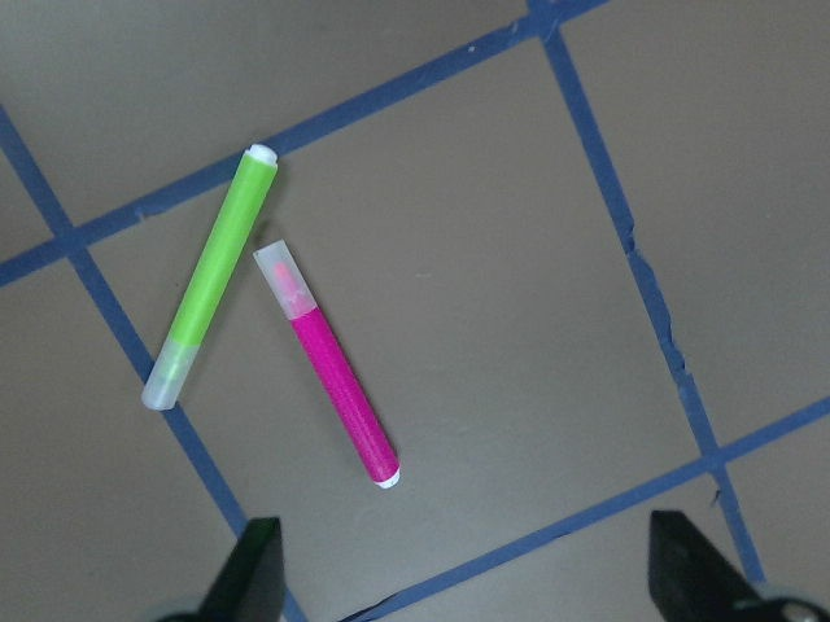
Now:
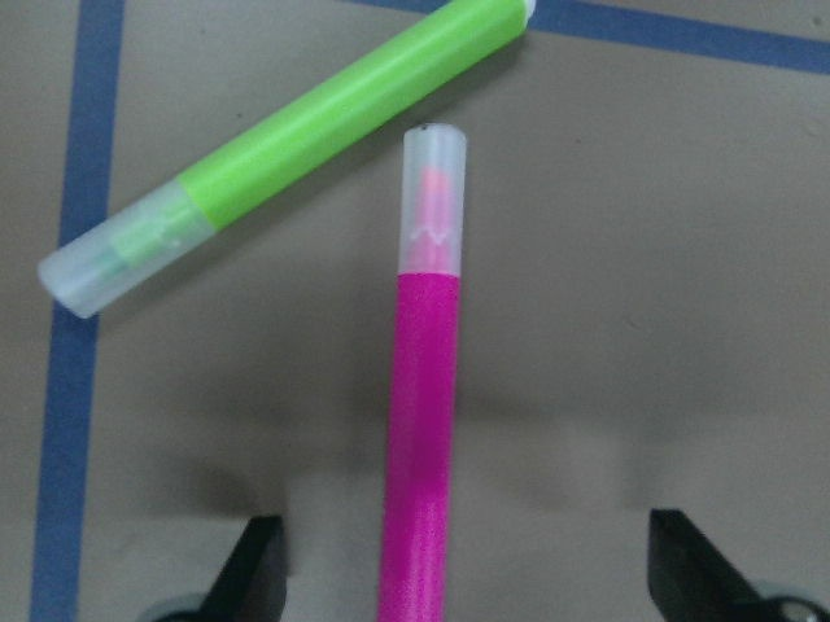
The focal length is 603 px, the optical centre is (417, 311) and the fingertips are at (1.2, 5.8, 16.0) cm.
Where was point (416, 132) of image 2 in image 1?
[257, 252]
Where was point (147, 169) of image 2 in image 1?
[154, 332]
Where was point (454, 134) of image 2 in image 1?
[275, 243]
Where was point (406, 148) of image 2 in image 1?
[257, 261]
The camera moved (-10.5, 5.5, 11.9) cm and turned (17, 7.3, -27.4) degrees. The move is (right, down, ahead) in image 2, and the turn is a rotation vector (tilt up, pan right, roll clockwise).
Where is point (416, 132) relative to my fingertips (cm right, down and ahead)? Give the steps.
In image 1: (257, 252)
Lens distortion: small
Without the rotation = (257, 252) rotated by (-17, -7.3, 27.4) degrees = (179, 338)
Disparity in x = 179 − 416 = -237 px
Pixels from centre = 179 − 417 = -238 px
Depth = (focal length × move right − pixels from centre × move ahead) ÷ disparity = (603 × (-10.5) − (-238) × 11.9) ÷ (-237) = (-6331.5 − (-2832.2)) ÷ (-237) = -3499.3 ÷ (-237) = 14.8 cm
Right of the camera = (x − centre x) × depth ÷ focal length = (416 − 417) × 14.8 ÷ 603 = 0.0 cm
Down from the camera = (y − centre y) × depth ÷ focal length = (132 − 311) × 14.8 ÷ 603 = -4.4 cm
From the fingertips = (right, down, depth) − fingertips = (0.0, -4.4, 14.8) − (1.2, 5.8, 16.0) = (-1.2, -10.2, -1.2) cm
Between the fingers? no
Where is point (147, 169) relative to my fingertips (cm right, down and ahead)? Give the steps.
In image 1: (154, 332)
Lens distortion: small
Without the rotation = (154, 332) rotated by (-17, -7.3, 27.4) degrees = (29, 360)
Disparity in y = 360 − 169 = 191 px
Pixels from centre = 360 − 311 = 49 px
Depth = (focal length × move down − pixels from centre × move ahead) ÷ disparity = (603 × 5.5 − 49 × 11.9) ÷ 191 = (3316.5 − 583.1) ÷ 191 = 2733.4 ÷ 191 = 14.3 cm
Right of the camera = (x − centre x) × depth ÷ focal length = (147 − 417) × 14.3 ÷ 603 = -6.4 cm
Down from the camera = (y − centre y) × depth ÷ focal length = (169 − 311) × 14.3 ÷ 603 = -3.4 cm
From the fingertips = (right, down, depth) − fingertips = (-6.4, -3.4, 14.3) − (1.2, 5.8, 16.0) = (-7.6, -9.2, -1.7) cm
Between the fingers? no
